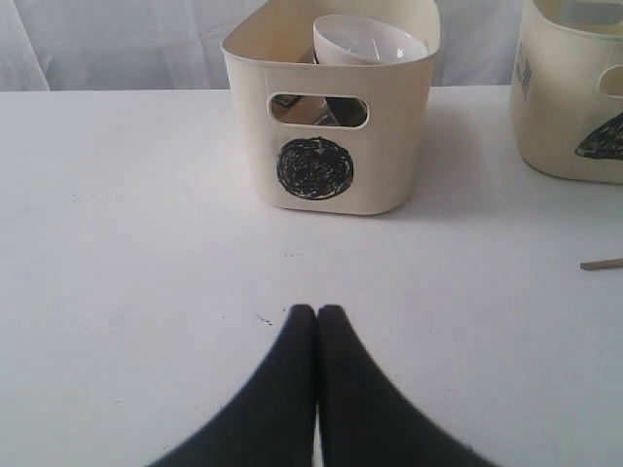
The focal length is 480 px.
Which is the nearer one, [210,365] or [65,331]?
[210,365]

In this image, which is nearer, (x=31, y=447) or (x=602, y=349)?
(x=31, y=447)

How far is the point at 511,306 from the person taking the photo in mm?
344

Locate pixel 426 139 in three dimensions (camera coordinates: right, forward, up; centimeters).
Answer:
(13.9, 56.9, 8.6)

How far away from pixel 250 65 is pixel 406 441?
327 mm

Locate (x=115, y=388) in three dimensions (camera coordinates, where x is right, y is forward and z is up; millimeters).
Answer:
(-118, 293, -107)

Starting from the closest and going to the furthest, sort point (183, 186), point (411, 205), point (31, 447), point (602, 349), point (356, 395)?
point (356, 395) < point (31, 447) < point (602, 349) < point (411, 205) < point (183, 186)

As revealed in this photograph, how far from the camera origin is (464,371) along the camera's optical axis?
0.981ft

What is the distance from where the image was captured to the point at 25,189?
0.492 m

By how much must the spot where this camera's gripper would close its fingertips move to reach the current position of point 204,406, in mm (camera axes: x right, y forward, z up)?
(-63, 162, -82)

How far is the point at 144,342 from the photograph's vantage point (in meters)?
0.323

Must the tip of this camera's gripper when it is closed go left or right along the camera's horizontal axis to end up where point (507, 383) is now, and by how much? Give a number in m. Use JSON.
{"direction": "right", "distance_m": 0.117}

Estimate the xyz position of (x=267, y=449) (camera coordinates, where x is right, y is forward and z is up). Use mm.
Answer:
(-5, 62, -31)

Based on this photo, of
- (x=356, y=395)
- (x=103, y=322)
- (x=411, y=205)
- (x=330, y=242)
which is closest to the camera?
(x=356, y=395)

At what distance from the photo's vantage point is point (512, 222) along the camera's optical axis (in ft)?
1.408

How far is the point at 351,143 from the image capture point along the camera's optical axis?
38.3cm

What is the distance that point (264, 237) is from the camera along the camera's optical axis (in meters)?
0.416

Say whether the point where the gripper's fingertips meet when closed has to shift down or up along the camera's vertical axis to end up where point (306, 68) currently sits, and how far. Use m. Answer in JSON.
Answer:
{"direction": "up", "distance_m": 0.136}

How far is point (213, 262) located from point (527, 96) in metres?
0.357

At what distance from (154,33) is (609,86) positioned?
0.597m

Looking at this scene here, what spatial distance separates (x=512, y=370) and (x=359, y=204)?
183 millimetres

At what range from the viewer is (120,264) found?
15.42 inches

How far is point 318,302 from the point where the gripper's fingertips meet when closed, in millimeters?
234

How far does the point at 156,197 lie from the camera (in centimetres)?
47.5

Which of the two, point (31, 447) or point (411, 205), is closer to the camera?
point (31, 447)

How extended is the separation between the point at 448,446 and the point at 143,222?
16.24 inches

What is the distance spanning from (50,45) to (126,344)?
602 millimetres
